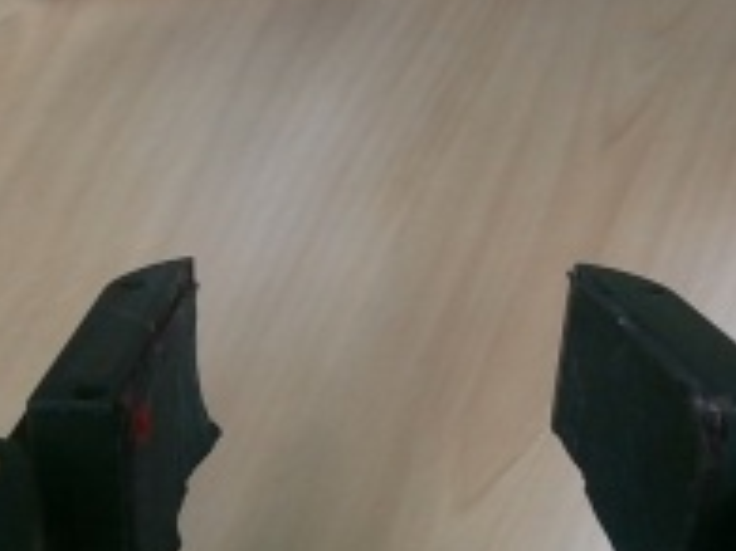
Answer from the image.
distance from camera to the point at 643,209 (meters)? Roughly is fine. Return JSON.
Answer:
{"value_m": 0.27}
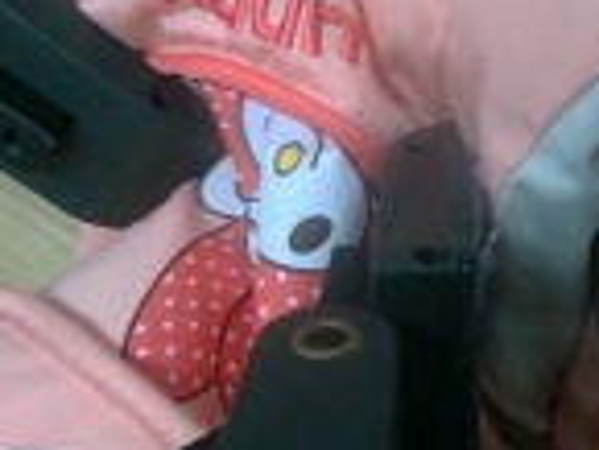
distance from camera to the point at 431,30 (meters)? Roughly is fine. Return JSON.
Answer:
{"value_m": 0.09}
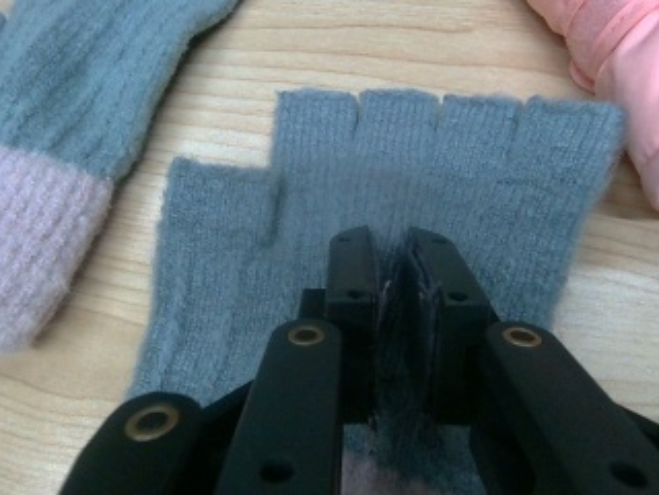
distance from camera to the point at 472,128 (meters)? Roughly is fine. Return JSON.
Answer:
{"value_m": 0.11}
